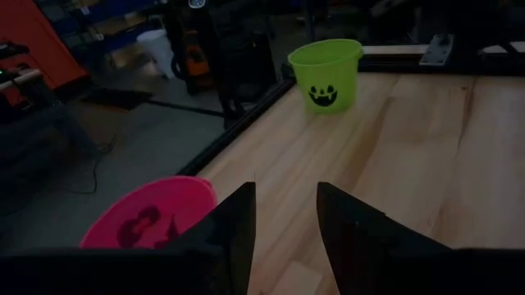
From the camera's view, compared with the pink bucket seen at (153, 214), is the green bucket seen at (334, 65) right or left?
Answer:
Right
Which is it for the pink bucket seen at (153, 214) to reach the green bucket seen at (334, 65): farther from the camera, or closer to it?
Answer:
Farther
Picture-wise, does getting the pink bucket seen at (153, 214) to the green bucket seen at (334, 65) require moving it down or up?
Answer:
Up
